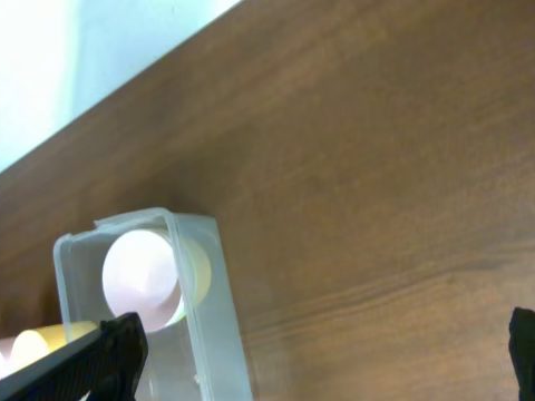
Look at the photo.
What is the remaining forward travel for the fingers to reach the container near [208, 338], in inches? 9.4 inches
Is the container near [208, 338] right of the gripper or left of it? Left
